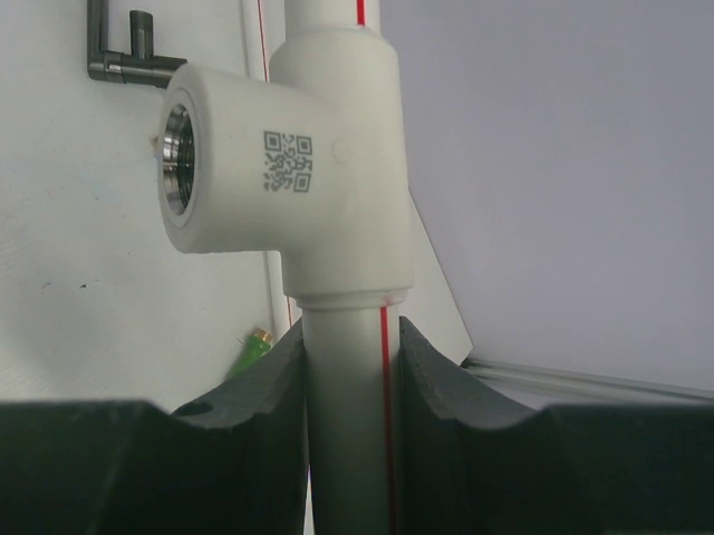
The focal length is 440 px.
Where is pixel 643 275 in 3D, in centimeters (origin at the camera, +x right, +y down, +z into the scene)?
(35.3, 0.2, 53.4)

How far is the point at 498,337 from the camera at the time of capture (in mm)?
746

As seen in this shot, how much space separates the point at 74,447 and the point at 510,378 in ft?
2.566

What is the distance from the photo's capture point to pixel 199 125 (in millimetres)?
82

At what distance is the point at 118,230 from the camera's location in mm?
420

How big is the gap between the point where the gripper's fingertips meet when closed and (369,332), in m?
0.042

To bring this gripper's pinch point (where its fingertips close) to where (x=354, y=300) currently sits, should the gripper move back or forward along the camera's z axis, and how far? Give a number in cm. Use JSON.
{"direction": "back", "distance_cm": 4.3}

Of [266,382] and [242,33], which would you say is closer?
[266,382]

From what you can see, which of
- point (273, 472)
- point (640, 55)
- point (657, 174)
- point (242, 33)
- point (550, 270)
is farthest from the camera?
point (550, 270)

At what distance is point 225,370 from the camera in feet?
1.593

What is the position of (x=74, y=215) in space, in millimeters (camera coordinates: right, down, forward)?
(-260, -53, 395)

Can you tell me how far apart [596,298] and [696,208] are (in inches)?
6.64

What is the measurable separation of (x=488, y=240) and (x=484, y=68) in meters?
0.240

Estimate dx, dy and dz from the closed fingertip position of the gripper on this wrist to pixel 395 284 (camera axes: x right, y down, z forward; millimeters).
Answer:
(11, -15, -42)

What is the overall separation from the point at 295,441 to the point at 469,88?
1.837 feet

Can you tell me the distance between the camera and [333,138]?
0.097m

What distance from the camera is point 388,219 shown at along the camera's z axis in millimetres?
107

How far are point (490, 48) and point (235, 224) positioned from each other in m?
0.525

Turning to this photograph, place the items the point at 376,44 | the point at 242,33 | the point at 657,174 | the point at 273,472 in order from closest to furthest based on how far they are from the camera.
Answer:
the point at 273,472 → the point at 376,44 → the point at 657,174 → the point at 242,33

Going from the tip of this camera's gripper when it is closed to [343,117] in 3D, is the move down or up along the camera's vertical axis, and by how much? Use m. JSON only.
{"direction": "up", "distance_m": 0.054}

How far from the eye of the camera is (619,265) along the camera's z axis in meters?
0.545

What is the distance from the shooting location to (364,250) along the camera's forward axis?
104 millimetres

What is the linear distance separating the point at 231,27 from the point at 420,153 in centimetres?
30.1

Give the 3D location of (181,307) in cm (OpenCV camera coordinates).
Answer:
(-18.6, 3.5, 45.6)

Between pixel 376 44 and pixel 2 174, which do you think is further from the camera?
pixel 2 174

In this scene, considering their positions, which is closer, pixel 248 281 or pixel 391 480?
pixel 391 480

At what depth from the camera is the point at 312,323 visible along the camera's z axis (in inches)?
4.36
